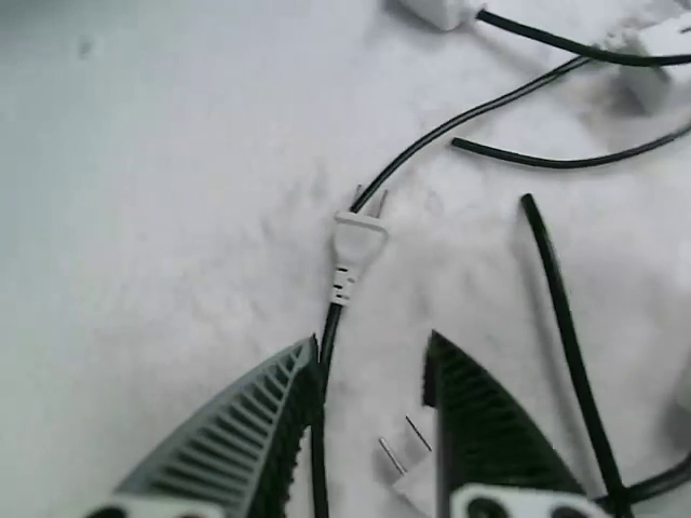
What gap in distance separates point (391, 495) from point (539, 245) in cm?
10.5

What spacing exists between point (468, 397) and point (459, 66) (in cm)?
17.4

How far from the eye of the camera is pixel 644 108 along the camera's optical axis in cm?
19.7

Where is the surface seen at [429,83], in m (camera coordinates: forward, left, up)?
(0.228, -0.039, 0.083)

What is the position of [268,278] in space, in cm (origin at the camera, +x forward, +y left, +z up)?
(21.4, 3.4, -0.8)

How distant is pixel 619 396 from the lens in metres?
0.164

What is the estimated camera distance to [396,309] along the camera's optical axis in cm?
19.4

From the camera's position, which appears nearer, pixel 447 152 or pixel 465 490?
pixel 465 490

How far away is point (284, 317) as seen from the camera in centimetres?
20.6

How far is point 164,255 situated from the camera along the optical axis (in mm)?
233

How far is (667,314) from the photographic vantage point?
0.169 metres

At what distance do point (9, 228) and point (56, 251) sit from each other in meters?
0.040

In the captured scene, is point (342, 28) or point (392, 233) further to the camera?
point (342, 28)

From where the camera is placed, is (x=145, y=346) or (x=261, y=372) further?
(x=145, y=346)

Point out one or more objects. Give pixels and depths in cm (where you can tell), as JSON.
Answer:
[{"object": "small white two-prong plug", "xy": [356, 243], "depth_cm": 19.8}, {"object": "thin black cord", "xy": [325, 357]}]

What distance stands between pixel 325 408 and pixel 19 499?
0.141 m

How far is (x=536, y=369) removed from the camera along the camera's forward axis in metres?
0.174

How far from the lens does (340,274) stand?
19.7 centimetres
